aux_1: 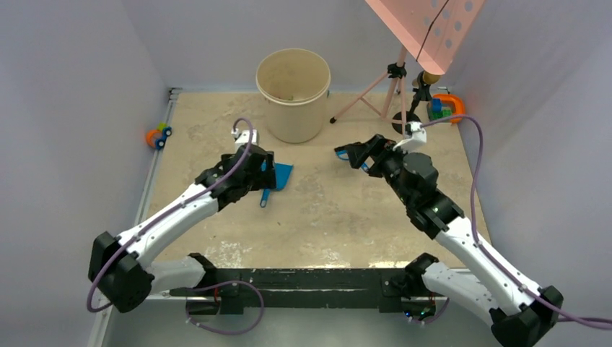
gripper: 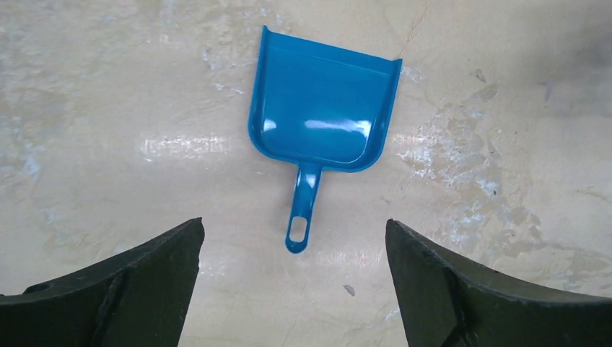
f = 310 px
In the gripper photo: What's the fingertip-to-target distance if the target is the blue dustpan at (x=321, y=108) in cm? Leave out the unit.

15.7

